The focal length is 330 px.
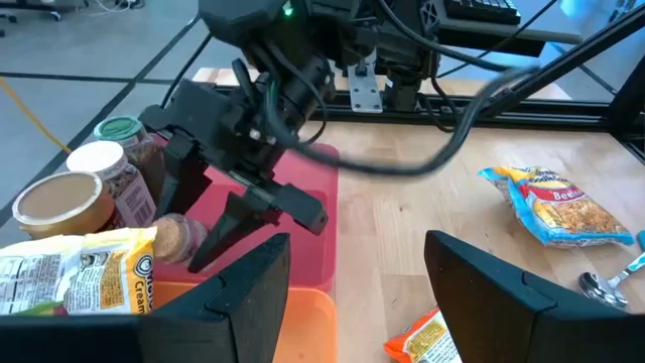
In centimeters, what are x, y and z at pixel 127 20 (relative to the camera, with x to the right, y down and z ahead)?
(-200.4, -166.4, 327.3)

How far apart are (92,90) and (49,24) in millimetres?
1618

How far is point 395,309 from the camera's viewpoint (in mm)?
310

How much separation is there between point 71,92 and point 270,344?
2.842 meters

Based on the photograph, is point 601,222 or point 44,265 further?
point 601,222

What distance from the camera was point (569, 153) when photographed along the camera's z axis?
0.500 m

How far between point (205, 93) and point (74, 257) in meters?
0.146

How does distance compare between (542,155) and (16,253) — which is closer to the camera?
(16,253)

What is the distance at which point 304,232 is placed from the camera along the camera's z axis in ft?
1.220

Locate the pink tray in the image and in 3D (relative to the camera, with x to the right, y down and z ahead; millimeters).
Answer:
(316,254), at (-9, 75, 351)

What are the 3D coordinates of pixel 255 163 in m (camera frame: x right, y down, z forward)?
(-0.055, -0.016, 0.257)

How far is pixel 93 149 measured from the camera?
0.293 metres

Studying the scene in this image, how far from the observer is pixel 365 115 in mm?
532

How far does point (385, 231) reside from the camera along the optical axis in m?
0.378

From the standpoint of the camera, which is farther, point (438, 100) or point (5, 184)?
point (5, 184)

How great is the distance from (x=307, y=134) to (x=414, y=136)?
0.556 feet

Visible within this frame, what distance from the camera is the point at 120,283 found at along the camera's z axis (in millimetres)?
218

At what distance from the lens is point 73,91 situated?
2.238 m
